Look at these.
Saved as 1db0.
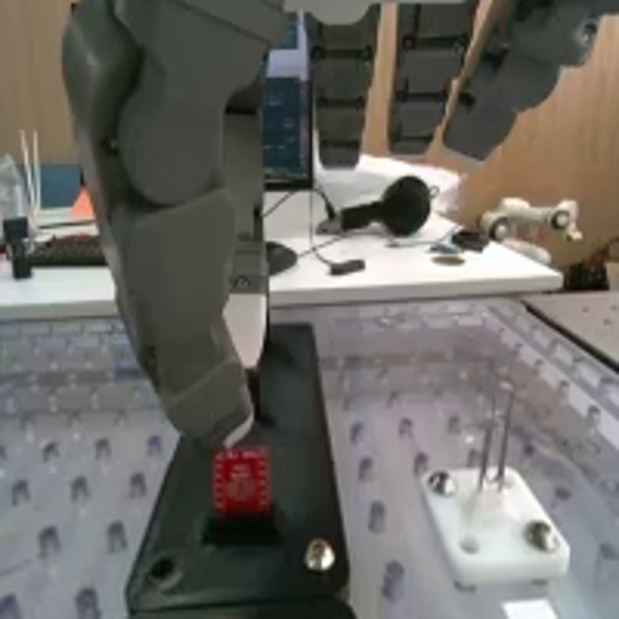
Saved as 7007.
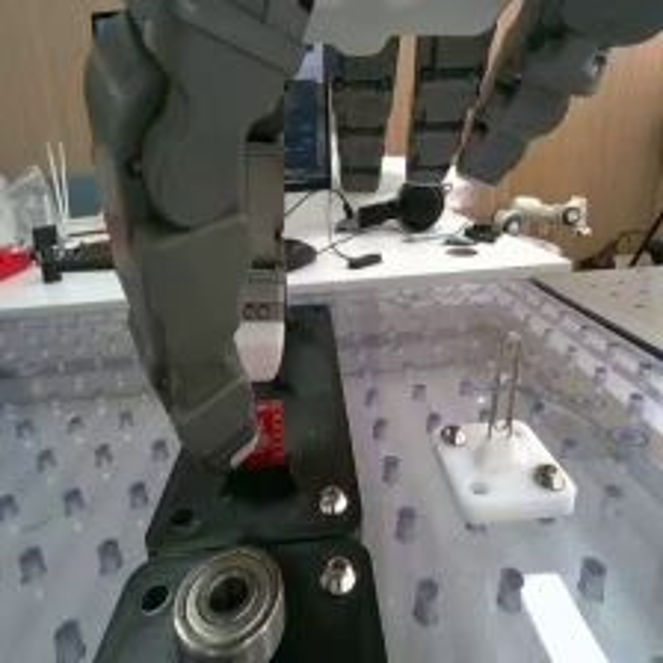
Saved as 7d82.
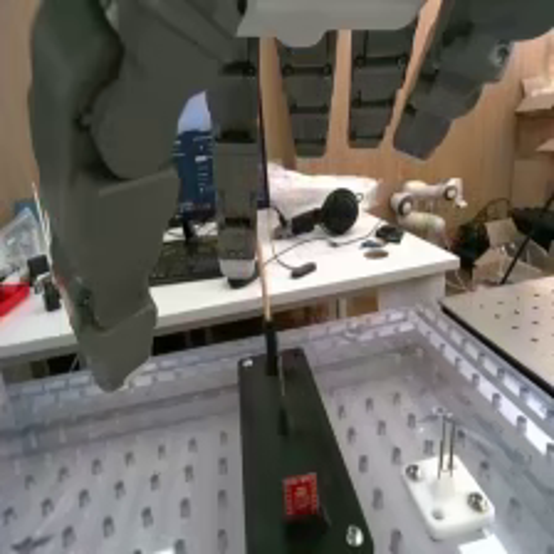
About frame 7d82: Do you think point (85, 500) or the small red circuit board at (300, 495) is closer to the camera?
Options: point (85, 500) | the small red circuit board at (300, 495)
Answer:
the small red circuit board at (300, 495)
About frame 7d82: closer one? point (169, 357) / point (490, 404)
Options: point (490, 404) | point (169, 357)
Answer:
point (490, 404)
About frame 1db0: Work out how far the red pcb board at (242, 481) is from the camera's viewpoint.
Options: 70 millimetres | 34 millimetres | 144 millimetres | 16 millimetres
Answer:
144 millimetres
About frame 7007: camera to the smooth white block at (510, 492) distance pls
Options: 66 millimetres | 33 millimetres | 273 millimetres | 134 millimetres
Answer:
134 millimetres
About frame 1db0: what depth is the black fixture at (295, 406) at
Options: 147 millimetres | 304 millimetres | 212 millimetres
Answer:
212 millimetres
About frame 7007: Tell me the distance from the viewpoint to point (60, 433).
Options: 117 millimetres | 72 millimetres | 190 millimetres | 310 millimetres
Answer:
190 millimetres
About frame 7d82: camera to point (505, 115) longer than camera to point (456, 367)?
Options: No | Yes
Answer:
Yes
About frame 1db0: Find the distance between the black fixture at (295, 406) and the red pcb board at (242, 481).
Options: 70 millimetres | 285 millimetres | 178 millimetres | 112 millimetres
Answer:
70 millimetres
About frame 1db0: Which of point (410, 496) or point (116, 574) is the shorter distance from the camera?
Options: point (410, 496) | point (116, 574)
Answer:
point (116, 574)
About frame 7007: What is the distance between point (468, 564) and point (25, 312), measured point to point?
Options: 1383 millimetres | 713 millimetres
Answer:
713 millimetres
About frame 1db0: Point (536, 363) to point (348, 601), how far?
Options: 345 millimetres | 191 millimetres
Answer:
191 millimetres
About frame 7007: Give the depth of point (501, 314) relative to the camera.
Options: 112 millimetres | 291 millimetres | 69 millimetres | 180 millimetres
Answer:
291 millimetres
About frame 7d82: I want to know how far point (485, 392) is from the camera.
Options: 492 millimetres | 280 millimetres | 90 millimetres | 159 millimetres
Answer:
280 millimetres
